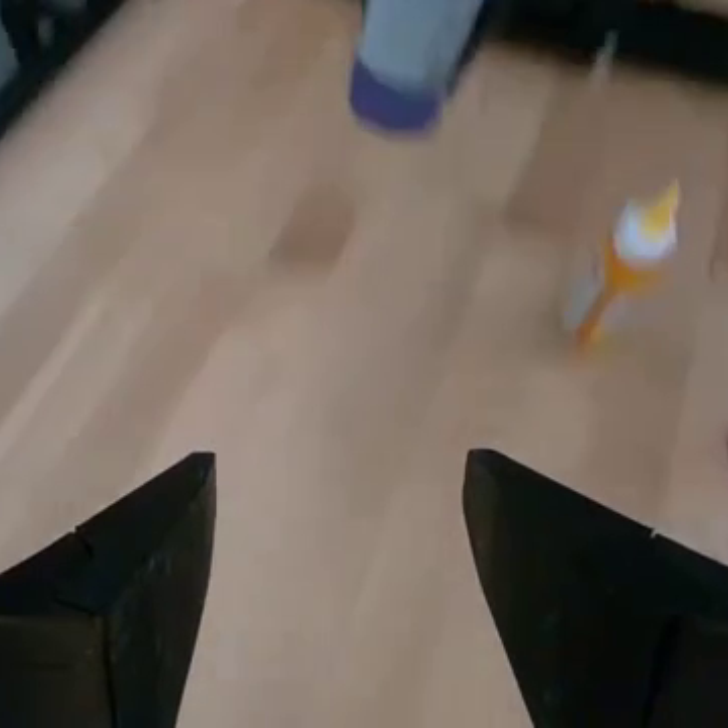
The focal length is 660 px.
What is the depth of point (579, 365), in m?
0.409
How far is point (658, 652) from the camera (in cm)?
6.0
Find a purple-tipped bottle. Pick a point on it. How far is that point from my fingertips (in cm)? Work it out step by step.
Where the fingertips would meet: at (348, 485), depth: about 11.0 cm
Purple-tipped bottle: at (413, 29), depth: about 21.3 cm
Ahead = object depth - fingertip depth = 21.3 - 11.0 = 10.3 cm
Right of the fingertips: about 3.1 cm
Down from the fingertips: about -13.1 cm
Total distance = sqrt(ahead^2 + right^2 + down^2) = sqrt(10.3^2 + 3.1^2 + (-13.1)^2) = 17.0 cm
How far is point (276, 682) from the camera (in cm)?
32.7
